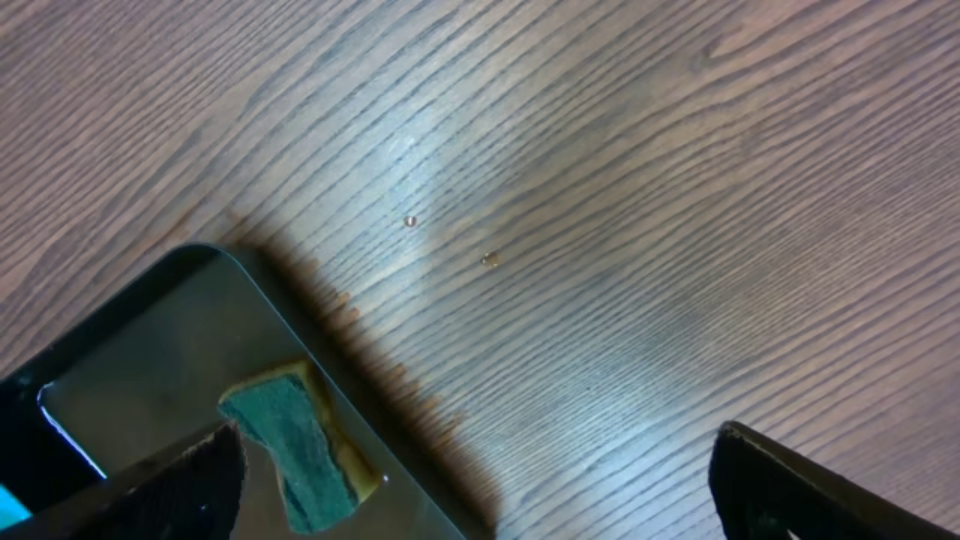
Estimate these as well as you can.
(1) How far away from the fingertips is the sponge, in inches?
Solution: 7.8in.
